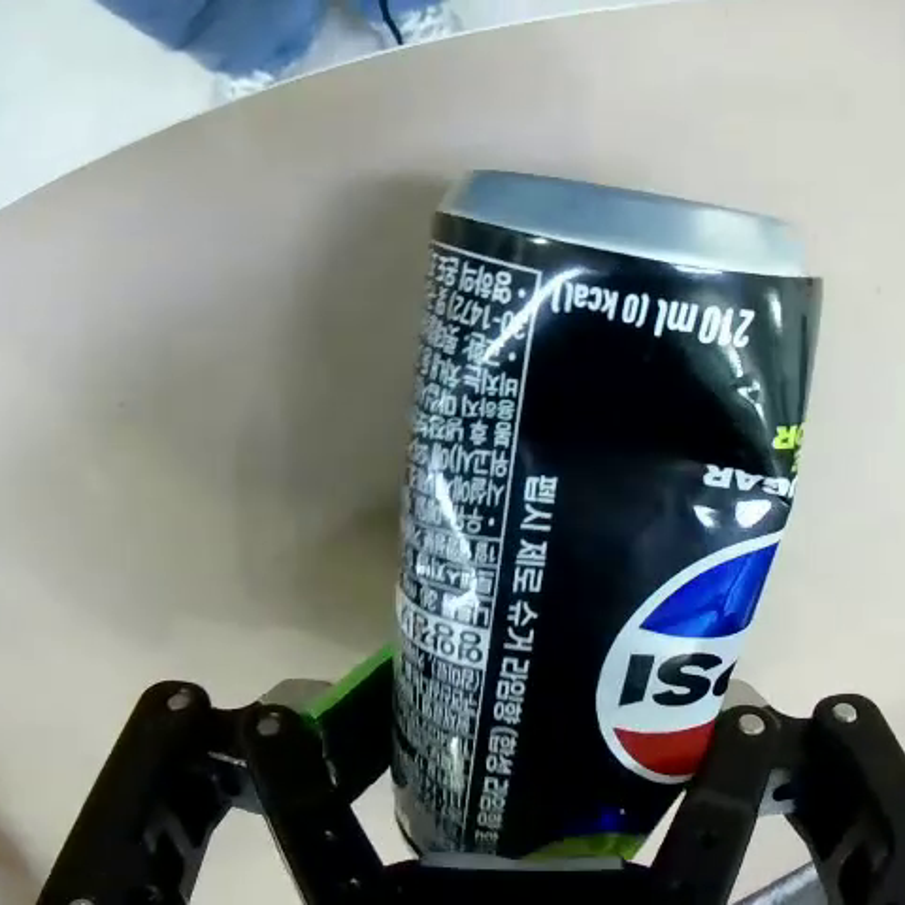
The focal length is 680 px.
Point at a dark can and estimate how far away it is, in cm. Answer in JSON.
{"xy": [613, 372], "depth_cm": 7.4}
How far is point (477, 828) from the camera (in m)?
0.093
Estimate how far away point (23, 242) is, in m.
0.106
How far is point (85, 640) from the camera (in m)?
0.134
